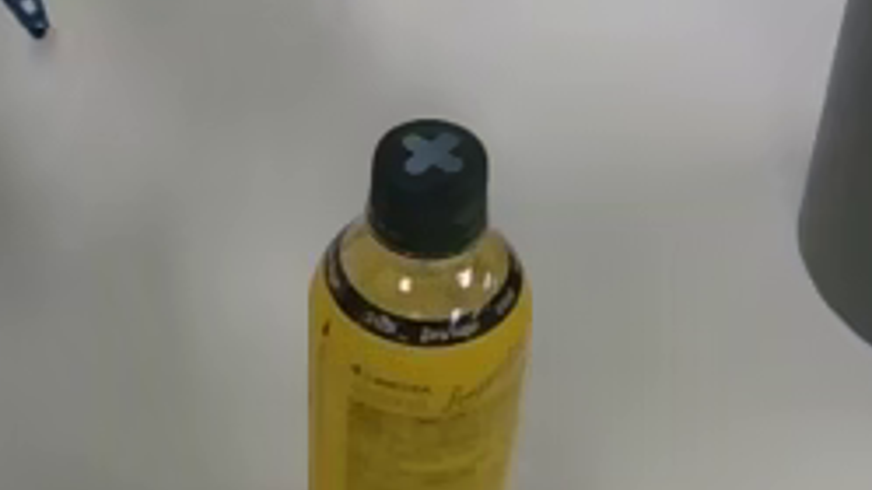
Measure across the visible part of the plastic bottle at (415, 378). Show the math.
Actual size ≈ 5.4 cm
Opposite edges: (313, 378), (520, 378)
Size in pixels = 520 − 313 = 207 px
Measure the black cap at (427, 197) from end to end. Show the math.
Actual size ≈ 3.2 cm
Opposite edges: (427, 120), (427, 257)
Size in pixels = 257 − 120 = 137 px
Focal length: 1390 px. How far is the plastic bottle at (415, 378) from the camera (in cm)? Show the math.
Depth = focal length × actual size / size in pixels = 1390 × 5.4 / 207 = 36.3 cm
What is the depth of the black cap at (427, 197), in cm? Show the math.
Depth = focal length × actual size / size in pixels = 1390 × 3.2 / 137 = 32.5 cm
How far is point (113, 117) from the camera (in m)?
0.624
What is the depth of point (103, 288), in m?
0.555
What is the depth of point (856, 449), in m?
0.512
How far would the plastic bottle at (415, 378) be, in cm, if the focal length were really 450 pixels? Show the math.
Depth = focal length × actual size / size in pixels = 450 × 5.4 / 207 = 11.7 cm
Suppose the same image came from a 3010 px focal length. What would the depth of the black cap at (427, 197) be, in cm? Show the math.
Depth = focal length × actual size / size in pixels = 3010 × 3.2 / 137 = 70.3 cm
